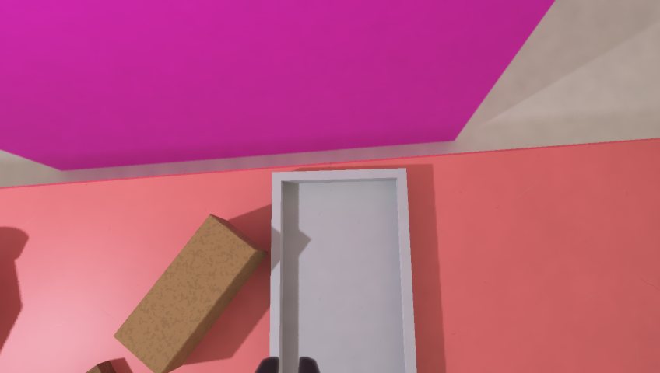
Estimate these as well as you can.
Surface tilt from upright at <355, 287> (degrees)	90
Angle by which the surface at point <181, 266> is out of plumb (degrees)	90
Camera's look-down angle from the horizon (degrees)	78
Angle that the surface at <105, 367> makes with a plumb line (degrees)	0
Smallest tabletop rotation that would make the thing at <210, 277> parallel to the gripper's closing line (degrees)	53
